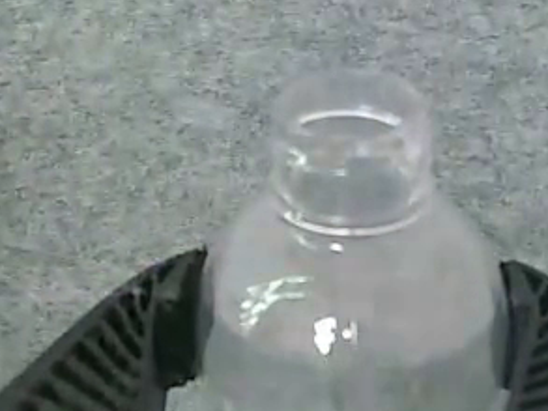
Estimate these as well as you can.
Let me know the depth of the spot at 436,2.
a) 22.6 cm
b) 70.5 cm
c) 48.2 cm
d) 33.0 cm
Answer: d
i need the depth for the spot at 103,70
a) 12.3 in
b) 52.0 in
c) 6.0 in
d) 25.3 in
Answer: a
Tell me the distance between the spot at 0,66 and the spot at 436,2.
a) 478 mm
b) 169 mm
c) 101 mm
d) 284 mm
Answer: b
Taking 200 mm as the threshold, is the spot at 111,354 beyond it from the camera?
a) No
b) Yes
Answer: a
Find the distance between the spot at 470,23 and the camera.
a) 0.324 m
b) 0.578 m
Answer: a
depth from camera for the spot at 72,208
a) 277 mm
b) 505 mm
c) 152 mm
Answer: a
